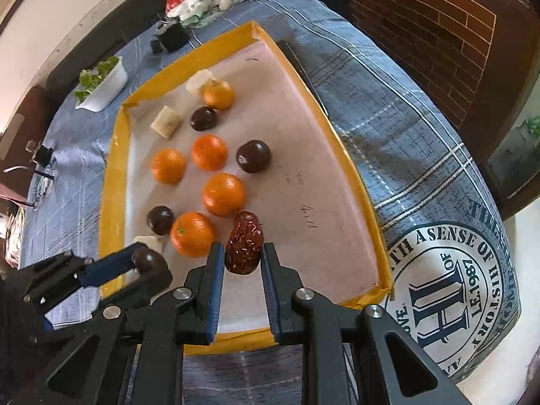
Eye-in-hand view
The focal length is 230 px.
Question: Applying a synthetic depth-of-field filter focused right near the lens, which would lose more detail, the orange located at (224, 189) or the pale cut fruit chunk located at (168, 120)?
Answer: the pale cut fruit chunk

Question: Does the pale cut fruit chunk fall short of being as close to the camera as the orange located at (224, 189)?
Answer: yes

